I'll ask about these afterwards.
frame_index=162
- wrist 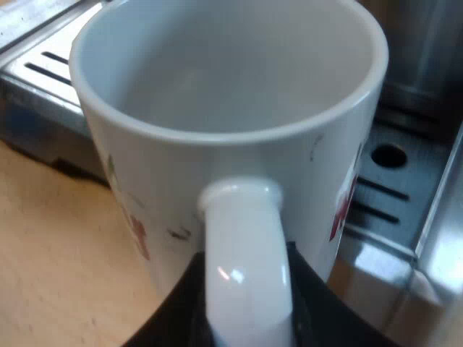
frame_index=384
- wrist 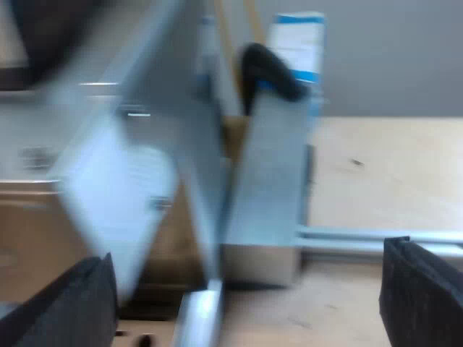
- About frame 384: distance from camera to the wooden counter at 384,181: 59.6 cm.
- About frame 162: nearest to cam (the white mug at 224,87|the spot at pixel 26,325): The white mug at 224,87.
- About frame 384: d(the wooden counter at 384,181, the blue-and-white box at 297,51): 26.1 cm.
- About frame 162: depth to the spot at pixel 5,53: 33.3 cm.
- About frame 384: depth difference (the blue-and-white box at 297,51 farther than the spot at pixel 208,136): 30.2 cm.
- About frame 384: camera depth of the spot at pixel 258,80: 66.0 cm.
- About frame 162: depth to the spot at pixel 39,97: 29.4 cm.
